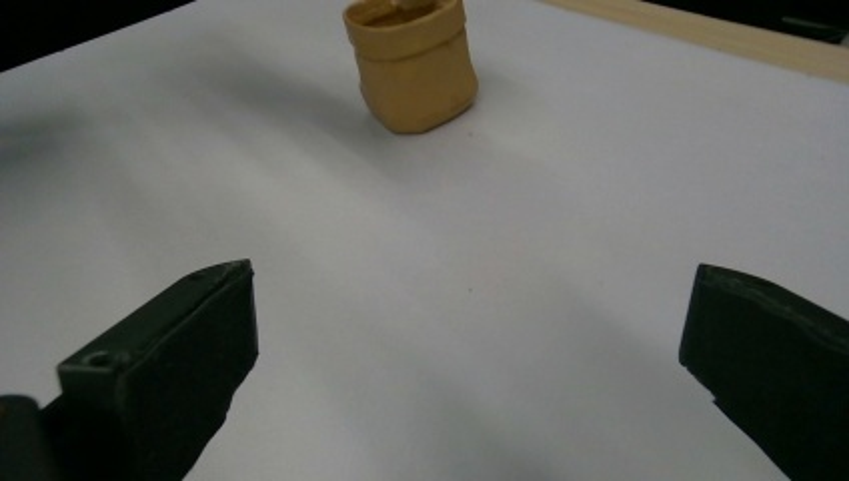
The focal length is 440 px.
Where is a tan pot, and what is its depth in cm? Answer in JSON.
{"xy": [411, 65], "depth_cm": 27.0}
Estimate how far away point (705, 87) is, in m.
0.302
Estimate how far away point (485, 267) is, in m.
0.230
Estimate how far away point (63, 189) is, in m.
0.328
